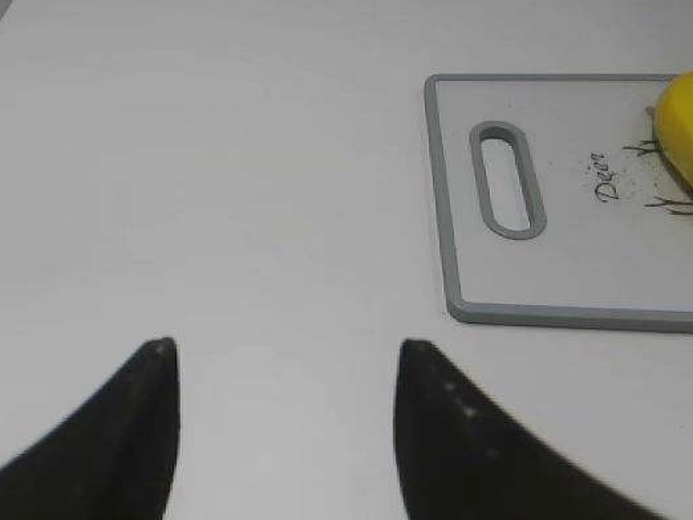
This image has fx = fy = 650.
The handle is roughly 4.0 cm across.
